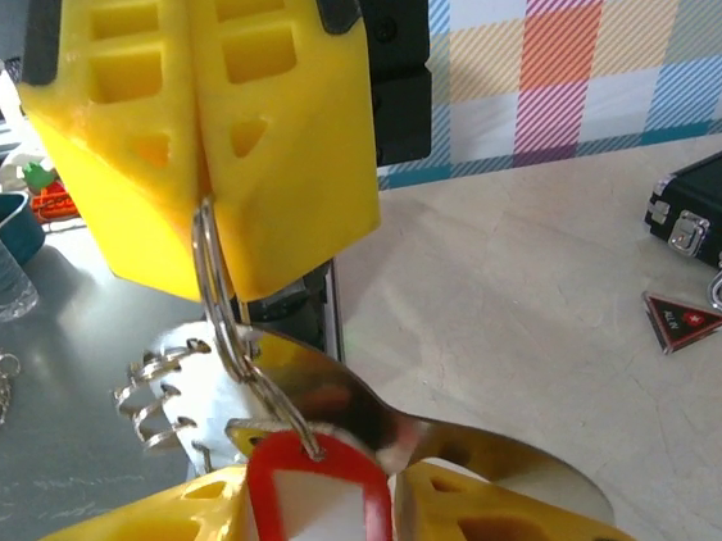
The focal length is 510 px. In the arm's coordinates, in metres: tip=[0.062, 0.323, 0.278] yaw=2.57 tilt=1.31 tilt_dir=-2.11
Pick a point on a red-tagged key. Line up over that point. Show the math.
Red-tagged key: at (319, 512)
Going straight down, the gripper lands at: (326, 491)
Offset right in the image ≈ 0.000 m
Offset up in the image ≈ -0.007 m
Image right, in the arm's axes = (cos(yaw), sin(yaw)) = (cos(2.57), sin(2.57)) = (-0.841, 0.541)
Image up, in the arm's axes = (-sin(yaw), cos(yaw)) = (-0.541, -0.841)
Move = offset right × image right + offset up × image up = 0.000 × (-0.841, 0.541) + (-0.007) × (-0.541, -0.841) = (0.004, 0.006) m
Goal = tip + move = (0.062, 0.323) + (0.004, 0.006) = (0.066, 0.329) m
Distance to move = √(0.004² + 0.006²) = 0.007 m
Lined up before the move (within 0.02 m)? 0.007 < 0.02, so yes
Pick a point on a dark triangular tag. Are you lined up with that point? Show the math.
Dark triangular tag: at (681, 324)
Going straight down, the gripper lands at: (326, 491)
Offset right in the image ≈ 0.267 m
Offset up in the image ≈ 0.254 m
Image right, in the arm's axes = (cos(yaw), sin(yaw)) = (cos(2.57), sin(2.57)) = (-0.841, 0.541)
Image up, in the arm's axes = (-sin(yaw), cos(yaw)) = (-0.541, -0.841)
Move = offset right × image right + offset up × image up = 0.267 × (-0.841, 0.541) + 0.254 × (-0.541, -0.841) = (-0.362, -0.069) m
Goal = tip + move = (0.062, 0.323) + (-0.362, -0.069) = (-0.300, 0.254) m
Distance to move = √((-0.362)² + (-0.069)²) = 0.369 m
Lined up (within 0.02 m)? 0.369 ≥ 0.02, so no
